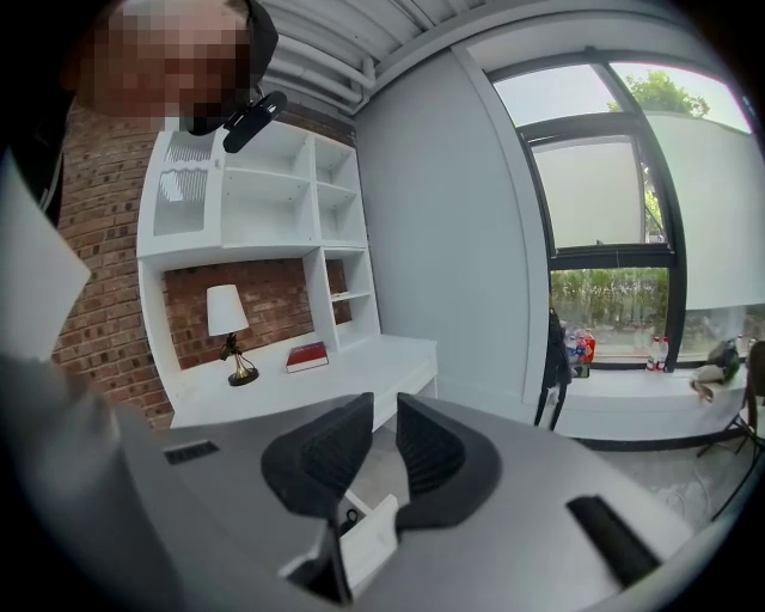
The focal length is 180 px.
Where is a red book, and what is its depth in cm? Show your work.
Location: (312, 355)
Opposite edges: (287, 361), (326, 352)
Size in pixels = sqrt((326 - 287)^2 + (361 - 352)^2) = 40 px
True size: about 17.0 cm
Distance from the camera = focal length * true size / size in pixels = 180 * 17.0 / 40 = 76.5 cm
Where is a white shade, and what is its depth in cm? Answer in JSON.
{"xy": [227, 317], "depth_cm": 52.6}
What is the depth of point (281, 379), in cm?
60.3
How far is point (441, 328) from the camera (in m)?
1.10
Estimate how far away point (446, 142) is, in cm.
82.7
